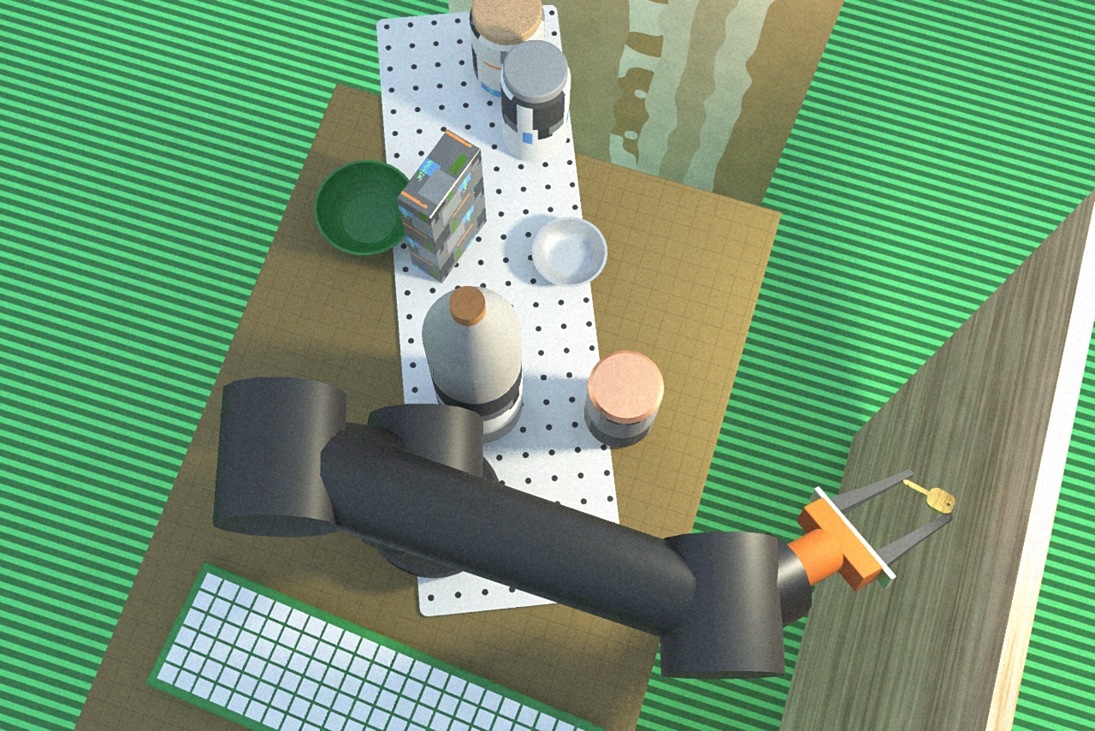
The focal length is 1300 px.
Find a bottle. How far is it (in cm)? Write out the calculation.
Position in the image: (476, 356)
Edge pixels: (428, 366), (521, 362)
Span in the image = sqrt((521 - 428)^2 + (366 - 362)^2) = 93 px
Actual span: about 8.4 cm
Distance from the camera = focal length * actual span / span in the image = 1300 * 8.4 / 93 = 117.4 cm
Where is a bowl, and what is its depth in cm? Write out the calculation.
Position in the image: (361, 207)
Edge pixels: (357, 254), (364, 160)
Span in the image = sqrt((364 - 357)^2 + (254 - 160)^2) = 94 px
Actual span: about 10.4 cm
Distance from the camera = focal length * actual span / span in the image = 1300 * 10.4 / 94 = 143.8 cm
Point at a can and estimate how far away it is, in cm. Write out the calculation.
Position in the image: (623, 398)
Edge pixels: (588, 387), (657, 410)
Span in the image = sqrt((657 - 588)^2 + (410 - 387)^2) = 73 px
Actual span: about 7.0 cm
Distance from the camera = focal length * actual span / span in the image = 1300 * 7.0 / 73 = 124.7 cm
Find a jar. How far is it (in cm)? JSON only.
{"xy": [501, 35], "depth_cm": 136.1}
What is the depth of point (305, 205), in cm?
144.3
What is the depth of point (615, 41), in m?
1.903
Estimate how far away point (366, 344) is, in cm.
139.6
